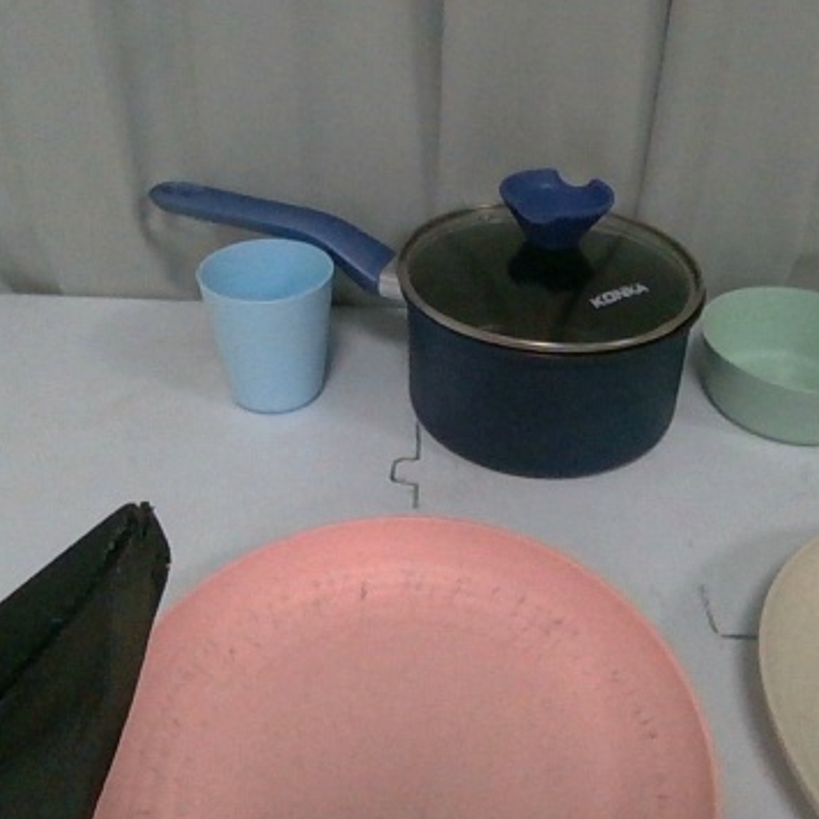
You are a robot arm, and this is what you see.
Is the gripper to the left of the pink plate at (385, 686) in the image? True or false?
false

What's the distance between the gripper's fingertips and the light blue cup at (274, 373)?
44.2 centimetres

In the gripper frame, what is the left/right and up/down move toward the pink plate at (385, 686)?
left 2.9 centimetres and down 25.4 centimetres

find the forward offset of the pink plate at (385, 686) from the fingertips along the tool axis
17.7 centimetres

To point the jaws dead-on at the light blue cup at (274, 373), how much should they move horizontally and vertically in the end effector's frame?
left 10.0 centimetres and down 22.4 centimetres

